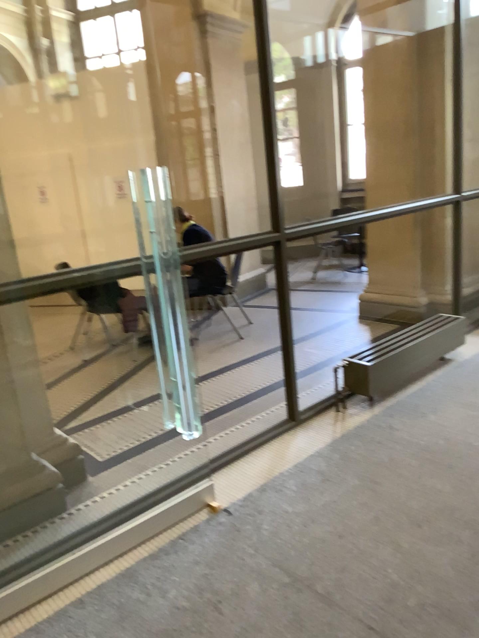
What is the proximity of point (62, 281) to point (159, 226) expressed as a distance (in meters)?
0.45

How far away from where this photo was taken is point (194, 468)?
2.78 m

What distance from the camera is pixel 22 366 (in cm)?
260

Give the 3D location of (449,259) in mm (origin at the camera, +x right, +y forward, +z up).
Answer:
(1688, 4277, 469)

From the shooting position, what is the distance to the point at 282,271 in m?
2.85

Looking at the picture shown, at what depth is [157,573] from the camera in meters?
2.07

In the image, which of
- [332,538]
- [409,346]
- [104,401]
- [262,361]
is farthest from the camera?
[262,361]

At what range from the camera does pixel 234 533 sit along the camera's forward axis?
7.39 ft

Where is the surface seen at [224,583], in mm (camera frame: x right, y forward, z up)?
(-60, 1981, -998)

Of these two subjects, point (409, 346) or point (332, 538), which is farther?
point (409, 346)

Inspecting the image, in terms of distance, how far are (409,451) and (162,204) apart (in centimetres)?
176

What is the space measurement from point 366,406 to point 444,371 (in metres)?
0.82

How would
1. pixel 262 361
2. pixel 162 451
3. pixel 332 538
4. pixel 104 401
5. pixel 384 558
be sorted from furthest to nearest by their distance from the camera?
pixel 262 361
pixel 104 401
pixel 162 451
pixel 332 538
pixel 384 558

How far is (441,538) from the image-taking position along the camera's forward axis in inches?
82.3

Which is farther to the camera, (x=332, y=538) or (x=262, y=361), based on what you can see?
(x=262, y=361)

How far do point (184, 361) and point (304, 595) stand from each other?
1.01 m

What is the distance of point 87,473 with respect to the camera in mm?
2861

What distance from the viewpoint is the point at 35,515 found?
2.48m

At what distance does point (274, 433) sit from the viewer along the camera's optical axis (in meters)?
3.05

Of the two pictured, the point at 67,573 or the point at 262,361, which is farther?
the point at 262,361

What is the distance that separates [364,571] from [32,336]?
1.89m

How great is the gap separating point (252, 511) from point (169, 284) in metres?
1.09

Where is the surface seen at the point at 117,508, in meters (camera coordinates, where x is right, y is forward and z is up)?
(-0.58, 2.48, -0.90)
